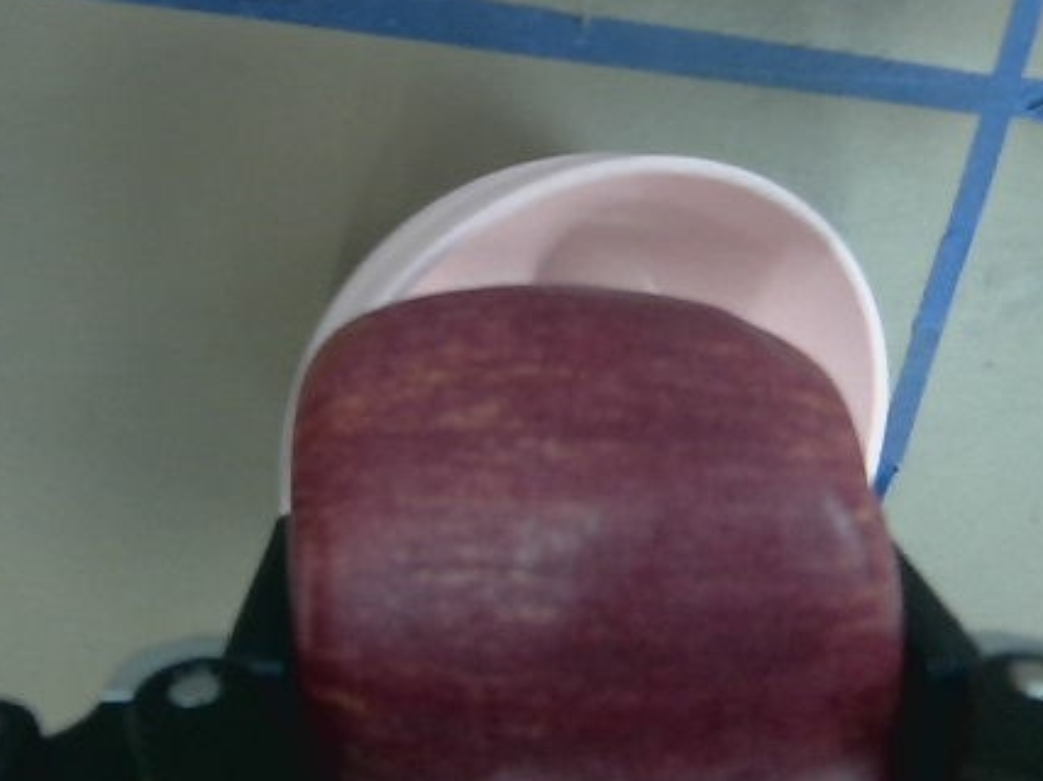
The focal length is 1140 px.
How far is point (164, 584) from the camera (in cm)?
24.4
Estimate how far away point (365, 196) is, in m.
0.231
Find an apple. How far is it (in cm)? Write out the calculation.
Pixel: (597, 594)
Opposite edges: (291, 585), (897, 585)
Span in pixels = 897 - 291 = 606 px
Actual span ≈ 6.5 cm
Distance from the camera = focal length * actual span / span in pixels = 1140 * 6.5 / 606 = 12.2 cm
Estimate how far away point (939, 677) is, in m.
0.112
